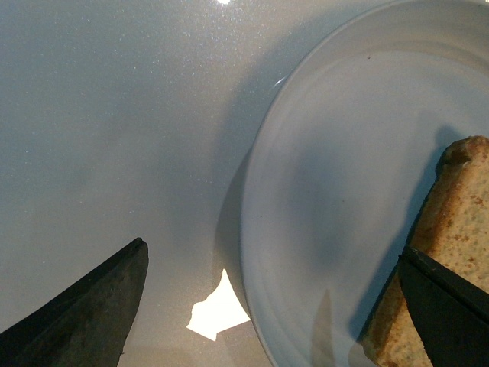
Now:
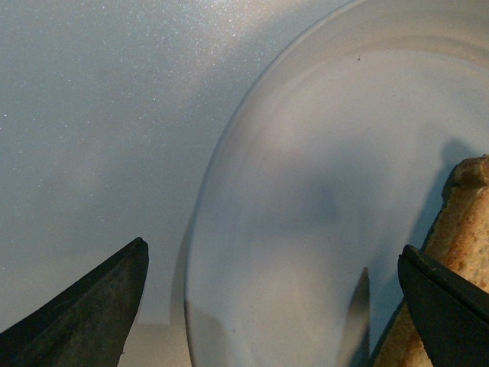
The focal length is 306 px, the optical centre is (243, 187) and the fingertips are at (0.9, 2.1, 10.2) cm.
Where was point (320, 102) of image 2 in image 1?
[336, 92]
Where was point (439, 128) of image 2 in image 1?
[433, 116]
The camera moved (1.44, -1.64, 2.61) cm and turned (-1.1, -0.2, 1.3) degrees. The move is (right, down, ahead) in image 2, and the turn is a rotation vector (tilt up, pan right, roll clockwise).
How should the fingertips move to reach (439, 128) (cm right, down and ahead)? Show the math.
In image 1: (433, 116)
Lens distortion: small
Corrected for the turn = (433, 116) rotated by (1.1, 0.2, -1.3) degrees = (434, 105)
Shift in y = 105 − 128 = -23 px
Pixels from centre = 105 − 187 = -82 px
Depth = (focal length × move down − pixels from centre × move ahead) / shift = (306 × (-1.64) − (-82) × 2.61) / (-23) = (-501.84 − (-214.02)) / (-23) = -287.82 / (-23) = 12.5 cm
Right of the camera = (x − centre x) × depth / focal length = (439 − 243) × 12.5 / 306 = 8.0 cm
Down from the camera = (y − centre y) × depth / focal length = (128 − 187) × 12.5 / 306 = -2.4 cm
Offset = (right, down, depth) − fingertips = (8.0, -2.4, 12.5) − (0.9, 2.1, 10.2) = (7.1, -4.5, 2.3) cm
If I closed now, would that point be between the fingertips? no
